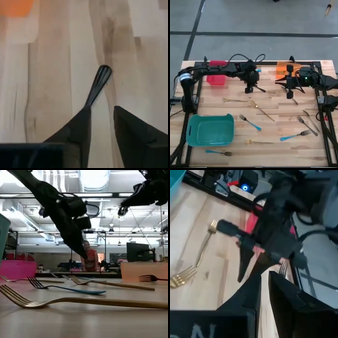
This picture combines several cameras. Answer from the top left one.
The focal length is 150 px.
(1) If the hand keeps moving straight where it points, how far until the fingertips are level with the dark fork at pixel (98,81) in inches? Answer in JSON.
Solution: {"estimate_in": 3.3}
